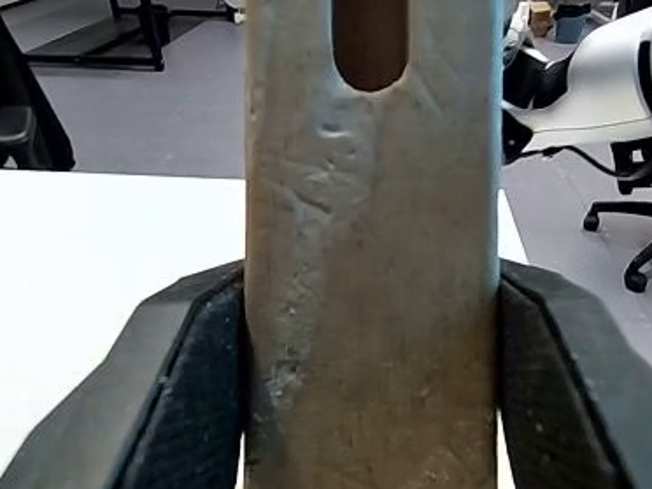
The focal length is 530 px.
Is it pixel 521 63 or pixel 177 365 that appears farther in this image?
pixel 521 63

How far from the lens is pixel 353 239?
8.0 cm

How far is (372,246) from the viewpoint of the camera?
3.16 inches

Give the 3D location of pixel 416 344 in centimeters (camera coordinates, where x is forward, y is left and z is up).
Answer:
(8.0, -1.4, -1.5)

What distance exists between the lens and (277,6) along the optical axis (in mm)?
79

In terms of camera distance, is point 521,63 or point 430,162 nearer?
point 430,162

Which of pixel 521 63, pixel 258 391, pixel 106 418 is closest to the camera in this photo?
pixel 106 418

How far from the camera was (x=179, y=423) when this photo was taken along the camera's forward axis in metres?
0.06

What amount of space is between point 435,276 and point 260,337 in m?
0.03

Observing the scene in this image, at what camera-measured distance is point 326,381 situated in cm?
8.1

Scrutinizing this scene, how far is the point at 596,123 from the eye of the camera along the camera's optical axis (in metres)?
0.36

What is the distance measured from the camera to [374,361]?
8.1 centimetres

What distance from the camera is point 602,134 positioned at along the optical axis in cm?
36.7

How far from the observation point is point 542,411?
0.220 feet

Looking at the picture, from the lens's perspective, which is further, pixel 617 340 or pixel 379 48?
pixel 379 48

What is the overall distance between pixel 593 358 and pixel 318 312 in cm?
3.8

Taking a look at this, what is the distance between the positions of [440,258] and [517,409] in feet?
0.08

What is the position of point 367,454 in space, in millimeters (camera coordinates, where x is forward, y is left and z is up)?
(82, -6, -32)

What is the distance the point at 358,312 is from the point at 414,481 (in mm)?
27

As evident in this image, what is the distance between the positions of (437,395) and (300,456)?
0.076ft

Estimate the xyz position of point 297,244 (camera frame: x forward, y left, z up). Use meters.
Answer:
(0.081, 0.004, 0.000)

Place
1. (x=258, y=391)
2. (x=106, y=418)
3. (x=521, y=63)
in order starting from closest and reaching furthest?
(x=106, y=418) < (x=258, y=391) < (x=521, y=63)
